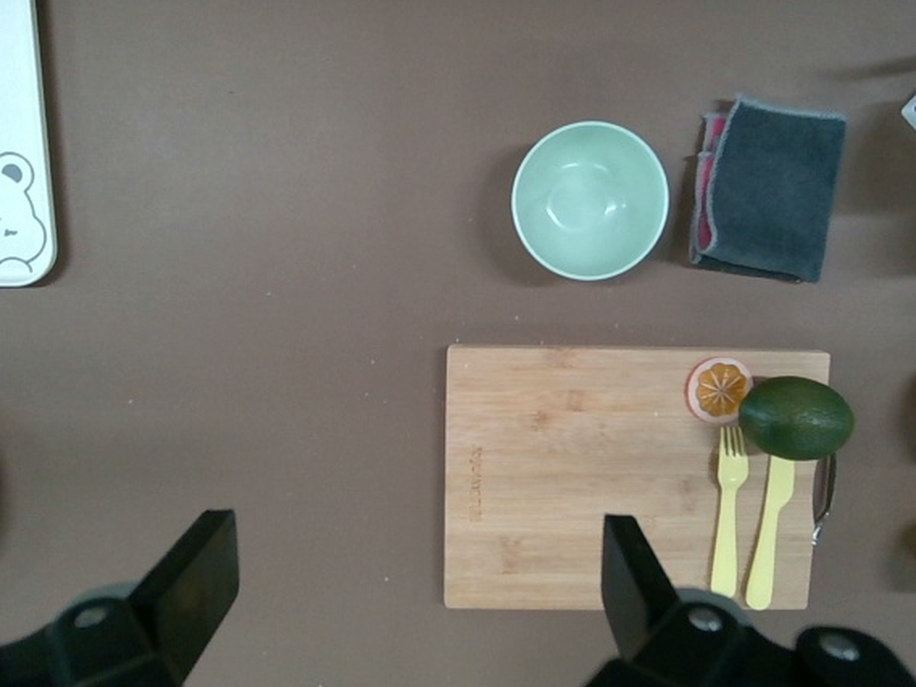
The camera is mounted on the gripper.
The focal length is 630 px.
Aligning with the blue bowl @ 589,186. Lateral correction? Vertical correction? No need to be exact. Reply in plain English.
Shift 11 cm right and 11 cm up.
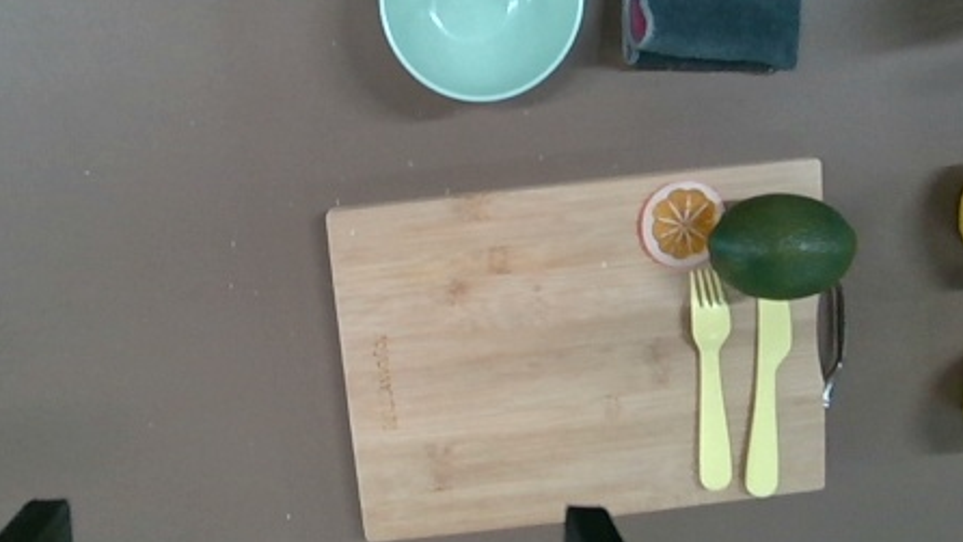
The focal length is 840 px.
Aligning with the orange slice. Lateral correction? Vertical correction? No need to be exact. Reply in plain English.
Shift 21 cm right and 2 cm up.
